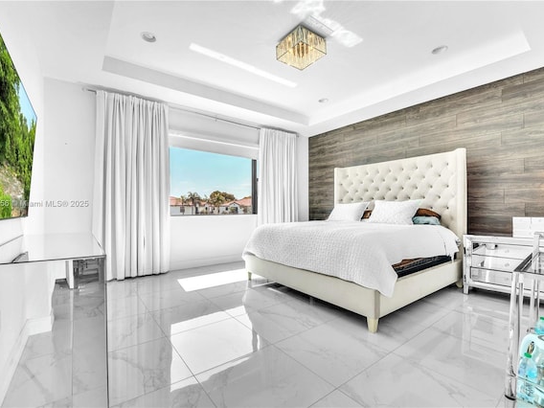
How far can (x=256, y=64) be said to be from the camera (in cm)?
308

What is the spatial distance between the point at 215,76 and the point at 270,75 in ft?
2.31

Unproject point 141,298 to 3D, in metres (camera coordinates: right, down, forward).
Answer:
(-1.38, 1.00, 2.77)

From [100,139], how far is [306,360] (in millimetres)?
3406

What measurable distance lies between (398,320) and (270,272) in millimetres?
1363

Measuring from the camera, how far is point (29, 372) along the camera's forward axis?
3.83ft

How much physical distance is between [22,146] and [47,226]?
1.91 m

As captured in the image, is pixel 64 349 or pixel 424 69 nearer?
pixel 64 349

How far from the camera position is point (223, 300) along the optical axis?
2.73 m

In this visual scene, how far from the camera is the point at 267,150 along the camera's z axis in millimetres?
4910

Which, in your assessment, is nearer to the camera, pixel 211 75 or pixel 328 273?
pixel 328 273

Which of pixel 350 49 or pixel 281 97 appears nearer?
pixel 350 49

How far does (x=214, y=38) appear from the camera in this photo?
2.61m

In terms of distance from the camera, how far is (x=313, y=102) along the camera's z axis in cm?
417

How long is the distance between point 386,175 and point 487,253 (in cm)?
166

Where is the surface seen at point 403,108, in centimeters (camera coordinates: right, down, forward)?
(198, -144, 394)

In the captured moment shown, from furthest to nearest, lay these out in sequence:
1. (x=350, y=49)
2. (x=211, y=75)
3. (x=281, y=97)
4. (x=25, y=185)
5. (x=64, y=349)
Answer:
(x=281, y=97), (x=211, y=75), (x=350, y=49), (x=25, y=185), (x=64, y=349)

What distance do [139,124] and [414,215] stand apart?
3.83 m

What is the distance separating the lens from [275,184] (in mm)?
5016

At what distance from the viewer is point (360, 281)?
204 centimetres

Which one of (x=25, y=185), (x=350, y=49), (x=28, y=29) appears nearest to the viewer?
(x=25, y=185)

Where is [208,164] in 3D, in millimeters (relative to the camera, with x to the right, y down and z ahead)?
(-1105, -690, 4535)

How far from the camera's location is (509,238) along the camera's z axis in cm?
263
